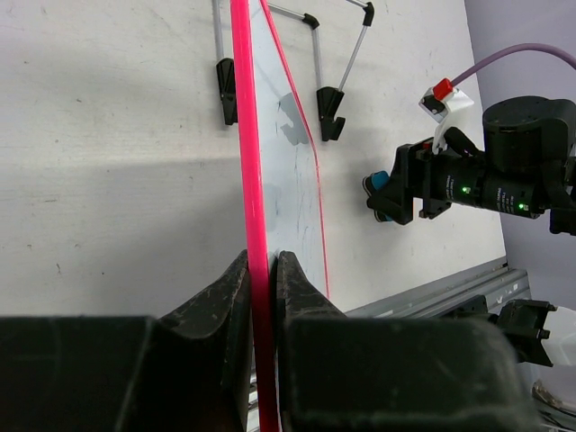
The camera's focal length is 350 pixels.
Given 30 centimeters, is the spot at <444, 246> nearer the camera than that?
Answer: No.
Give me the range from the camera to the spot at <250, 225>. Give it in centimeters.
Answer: 12.0
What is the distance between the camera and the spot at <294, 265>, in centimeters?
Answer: 12.3
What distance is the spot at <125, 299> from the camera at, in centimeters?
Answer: 32.6
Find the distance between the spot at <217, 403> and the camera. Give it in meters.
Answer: 0.066
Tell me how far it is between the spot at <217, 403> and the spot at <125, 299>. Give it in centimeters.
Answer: 29.4
